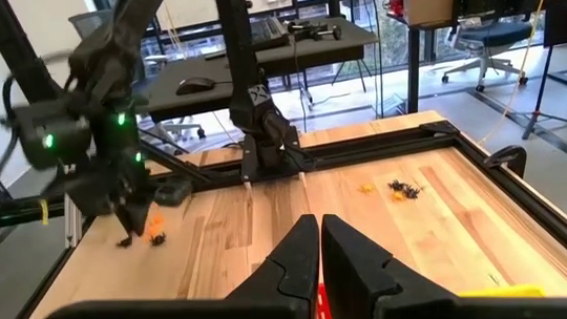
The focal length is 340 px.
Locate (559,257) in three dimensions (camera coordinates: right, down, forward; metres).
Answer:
(0.341, 0.122, 0.406)

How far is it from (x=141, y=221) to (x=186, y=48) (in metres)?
2.931

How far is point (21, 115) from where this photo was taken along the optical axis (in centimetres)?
38.1

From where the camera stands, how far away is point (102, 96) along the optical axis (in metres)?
0.411

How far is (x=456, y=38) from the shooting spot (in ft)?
10.072

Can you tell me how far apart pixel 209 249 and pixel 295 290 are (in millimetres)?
504

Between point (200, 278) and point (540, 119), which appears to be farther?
point (540, 119)

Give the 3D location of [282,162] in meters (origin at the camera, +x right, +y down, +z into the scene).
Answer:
(0.000, 0.006, 0.681)

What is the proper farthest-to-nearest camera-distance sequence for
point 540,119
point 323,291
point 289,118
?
1. point 289,118
2. point 540,119
3. point 323,291

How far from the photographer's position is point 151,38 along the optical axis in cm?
320.8

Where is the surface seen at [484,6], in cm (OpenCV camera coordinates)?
(118.1, -89.7, 198.3)

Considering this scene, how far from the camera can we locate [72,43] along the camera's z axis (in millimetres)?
3061

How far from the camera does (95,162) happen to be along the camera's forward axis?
0.431m

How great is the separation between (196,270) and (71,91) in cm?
28.9

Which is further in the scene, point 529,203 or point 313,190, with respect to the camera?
point 313,190

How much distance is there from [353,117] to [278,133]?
91.49 inches

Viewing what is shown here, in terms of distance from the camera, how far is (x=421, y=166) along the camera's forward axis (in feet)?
2.075

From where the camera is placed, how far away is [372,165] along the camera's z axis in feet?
2.184

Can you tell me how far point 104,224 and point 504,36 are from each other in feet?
10.998

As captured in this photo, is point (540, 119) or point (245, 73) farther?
point (540, 119)

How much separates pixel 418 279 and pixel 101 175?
0.439m

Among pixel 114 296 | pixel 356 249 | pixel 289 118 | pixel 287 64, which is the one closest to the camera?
pixel 356 249

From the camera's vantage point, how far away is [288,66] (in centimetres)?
101.3
